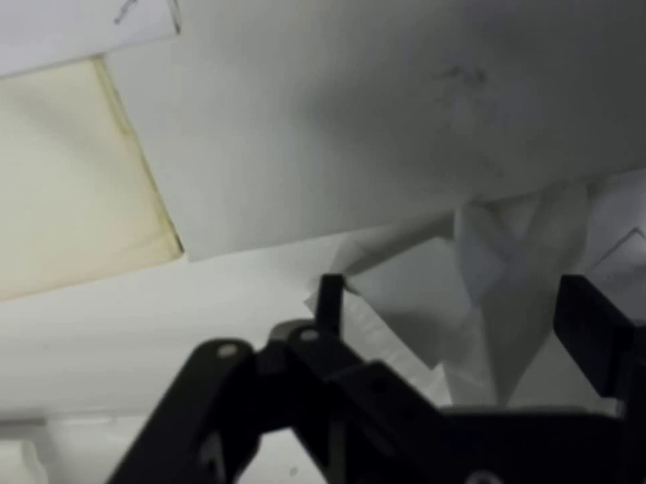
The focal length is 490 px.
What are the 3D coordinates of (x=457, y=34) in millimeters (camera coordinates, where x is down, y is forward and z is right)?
(-52, 123, 34)

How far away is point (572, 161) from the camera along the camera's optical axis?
12.8 cm

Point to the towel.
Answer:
[502,296]

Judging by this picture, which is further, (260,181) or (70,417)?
(70,417)

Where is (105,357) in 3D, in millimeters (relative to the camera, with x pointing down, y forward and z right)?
(50, 221, -94)

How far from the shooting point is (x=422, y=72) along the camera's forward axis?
0.126 metres

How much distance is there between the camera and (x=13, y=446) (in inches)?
8.86

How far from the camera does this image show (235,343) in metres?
0.116

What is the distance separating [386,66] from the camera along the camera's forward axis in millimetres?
126

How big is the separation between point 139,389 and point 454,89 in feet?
0.612

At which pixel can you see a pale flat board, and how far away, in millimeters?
(273, 148), 136 millimeters

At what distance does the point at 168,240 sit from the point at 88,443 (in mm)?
147

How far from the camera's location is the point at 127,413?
0.233m

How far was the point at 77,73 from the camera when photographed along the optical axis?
0.133m

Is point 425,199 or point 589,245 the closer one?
point 425,199

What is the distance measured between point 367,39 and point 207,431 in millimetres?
97

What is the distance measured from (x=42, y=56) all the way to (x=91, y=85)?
1.3 cm

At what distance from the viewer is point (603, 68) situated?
12.2 centimetres
